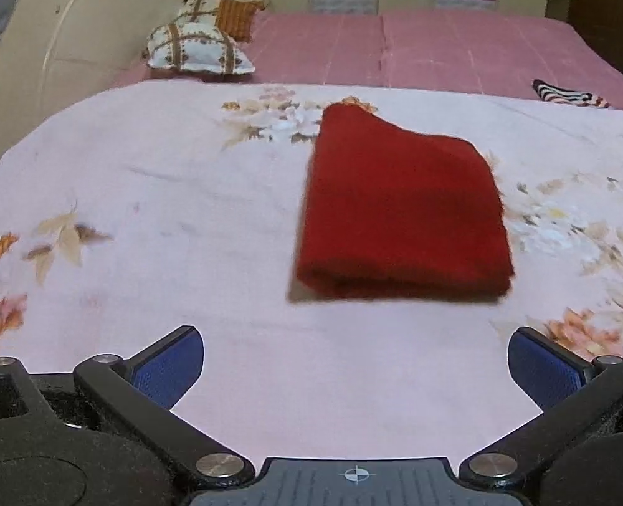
Q: Estimate the distance from the camera to point x=378, y=417. Report lengths in m.
A: The camera is 0.340 meters from point x=378, y=417.
Q: Is the folded red garment seen at x=401, y=207 more distant from the camera than 0.8 meters? (yes/no)
If something is missing from the image, reply None.
A: No.
Q: Kindly provide the distance between point x=268, y=427 and point x=152, y=307. Report lengths in m.
A: Close to 0.169 meters.
Q: Looking at this photo, what's the depth of the pale pink floral bedsheet seen at x=120, y=225? Report lengths in m. If something is missing from the image, reply None.
A: Close to 0.521 meters.
Q: Locate a patterned pillow and estimate the distance from the camera (m). If something is missing from the image, reply None.
A: x=199, y=53, 1.434 meters
